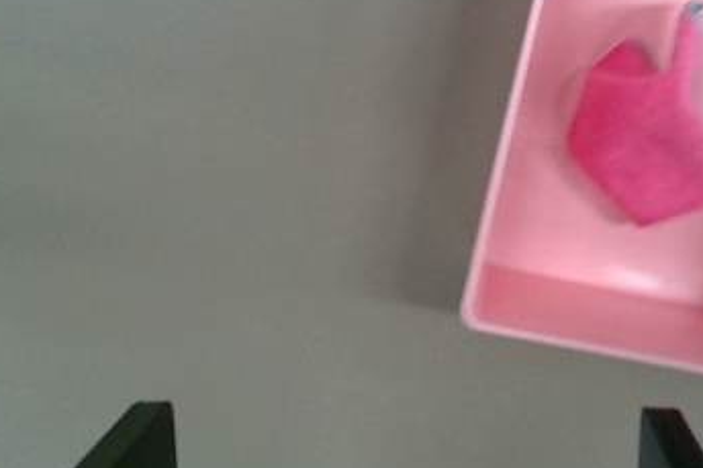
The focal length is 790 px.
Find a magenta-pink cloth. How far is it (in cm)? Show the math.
Pixel: (640, 139)
Opposite edges: (619, 46), (681, 213)
Size in the image = √((681 - 619)² + (213 - 46)²) = 178 px
Actual size ≈ 13.0 cm
Distance = focal length · actual size / size in the image = 790 · 13.0 / 178 = 57.7 cm
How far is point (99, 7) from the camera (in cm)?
57.5
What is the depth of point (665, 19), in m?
0.585
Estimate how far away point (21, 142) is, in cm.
59.3
